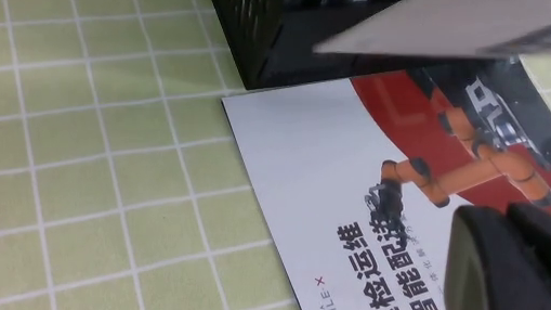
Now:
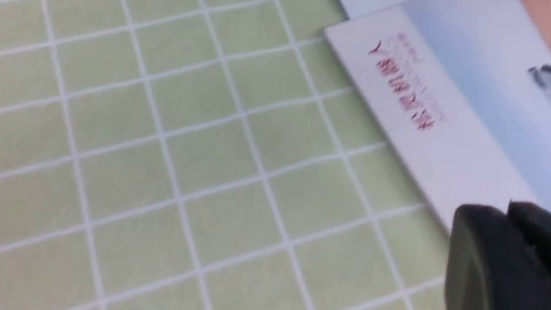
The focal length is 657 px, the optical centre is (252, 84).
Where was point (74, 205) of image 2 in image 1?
out of view
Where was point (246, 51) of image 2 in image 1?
[130, 149]
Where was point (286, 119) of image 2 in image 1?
[159, 219]
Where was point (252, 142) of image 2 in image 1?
[125, 239]
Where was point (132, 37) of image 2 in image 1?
[24, 126]
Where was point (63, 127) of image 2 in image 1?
out of view
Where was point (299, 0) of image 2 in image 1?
[186, 103]
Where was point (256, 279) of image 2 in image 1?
out of view
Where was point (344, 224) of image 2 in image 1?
out of view
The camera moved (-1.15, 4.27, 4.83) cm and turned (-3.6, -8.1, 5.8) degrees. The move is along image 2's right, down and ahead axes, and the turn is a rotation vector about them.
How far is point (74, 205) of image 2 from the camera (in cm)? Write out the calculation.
Match in image 1: out of view, so can't triangulate
Estimated depth ≈ 35.8 cm
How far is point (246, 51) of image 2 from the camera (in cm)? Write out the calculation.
Match in image 1: (130, 149)
Lens distortion: small
Corrected for the turn = (130, 149) rotated by (3.6, 8.1, -5.8) degrees = (229, 114)
Disparity in y = 114 - 51 = 63 px
Pixels from centre = 114 - 84 = 30 px
Depth = (focal length · move down - pixels from centre · move ahead) / disparity = (657 · 4.27 - 30 · 4.83) / 63 = (2805.39 - 144.9) / 63 = 2660.49 / 63 = 42.2 cm
